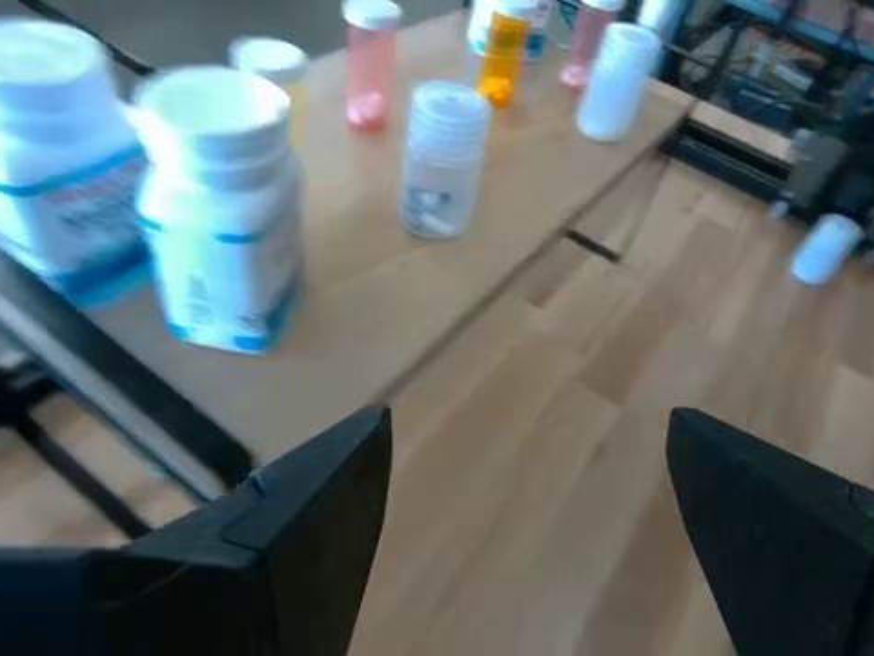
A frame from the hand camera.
Q: Were the white cap at (263, 55) swapped with the yellow bottle at (503, 79), would the white cap at (263, 55) move toward the right side of the frame?
A: yes
Q: Sweeping a sheet leftward across the whole view, which ends up covered last: the white cap at (263, 55) or the yellow bottle at (503, 79)?
A: the white cap
